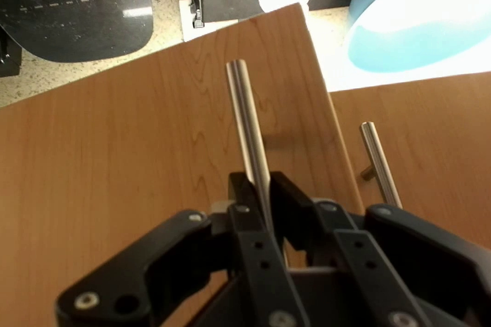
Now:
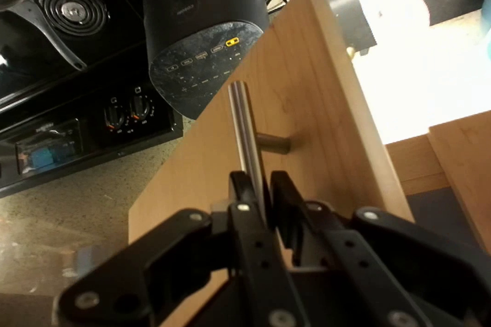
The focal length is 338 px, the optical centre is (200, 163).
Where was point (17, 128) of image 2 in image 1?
out of view
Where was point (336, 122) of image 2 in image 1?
moved
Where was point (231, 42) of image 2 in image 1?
out of view
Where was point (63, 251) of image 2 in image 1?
out of view
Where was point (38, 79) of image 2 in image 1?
out of view
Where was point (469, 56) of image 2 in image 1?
[330, 52]
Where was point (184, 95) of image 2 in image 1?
[23, 18]
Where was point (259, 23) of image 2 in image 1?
out of view
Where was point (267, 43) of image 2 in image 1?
moved
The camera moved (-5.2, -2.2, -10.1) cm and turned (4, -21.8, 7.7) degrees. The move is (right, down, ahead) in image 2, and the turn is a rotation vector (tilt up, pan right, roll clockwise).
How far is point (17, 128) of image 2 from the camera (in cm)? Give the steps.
In image 1: out of view, so can't triangulate
Estimated depth ≈ 103.3 cm
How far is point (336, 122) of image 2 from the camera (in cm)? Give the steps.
In image 1: it moved, so can't triangulate
Estimated depth ≈ 16.9 cm
